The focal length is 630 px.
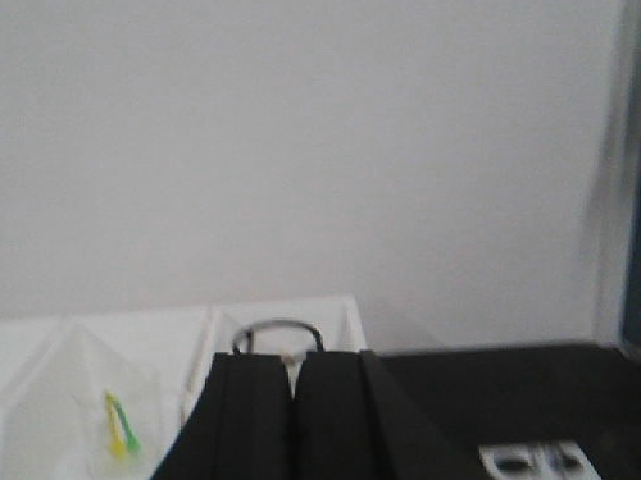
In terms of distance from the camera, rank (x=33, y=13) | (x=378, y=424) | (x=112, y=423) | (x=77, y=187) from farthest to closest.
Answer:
(x=77, y=187) → (x=33, y=13) → (x=112, y=423) → (x=378, y=424)

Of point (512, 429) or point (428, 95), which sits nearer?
point (512, 429)

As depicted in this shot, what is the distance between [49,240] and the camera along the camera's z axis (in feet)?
2.337

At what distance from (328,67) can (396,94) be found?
0.257 feet

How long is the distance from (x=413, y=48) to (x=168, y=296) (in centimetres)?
39.4

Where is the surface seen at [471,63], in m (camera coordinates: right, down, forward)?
(0.158, -0.186, 0.671)

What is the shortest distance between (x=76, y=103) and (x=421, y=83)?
367 mm

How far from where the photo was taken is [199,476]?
80 millimetres

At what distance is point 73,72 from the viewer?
25.66 inches

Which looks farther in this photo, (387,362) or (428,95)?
(387,362)

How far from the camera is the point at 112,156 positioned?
684mm

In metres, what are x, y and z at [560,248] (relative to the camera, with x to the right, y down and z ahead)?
(0.277, 0.010, 0.747)

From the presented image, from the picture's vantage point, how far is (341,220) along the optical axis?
0.722m

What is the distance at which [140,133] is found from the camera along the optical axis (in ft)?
2.221

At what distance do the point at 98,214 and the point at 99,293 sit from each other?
99mm

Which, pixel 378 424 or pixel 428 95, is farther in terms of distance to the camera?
pixel 428 95

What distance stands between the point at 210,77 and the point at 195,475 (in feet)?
2.044

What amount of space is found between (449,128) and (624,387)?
0.323m

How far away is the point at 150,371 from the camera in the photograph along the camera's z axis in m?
0.689

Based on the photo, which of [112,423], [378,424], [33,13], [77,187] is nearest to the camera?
[378,424]

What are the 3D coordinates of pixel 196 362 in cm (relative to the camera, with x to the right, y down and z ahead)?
(-11.6, 11.5, 58.8)

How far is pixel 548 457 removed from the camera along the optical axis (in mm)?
455

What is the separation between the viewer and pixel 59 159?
0.682 metres
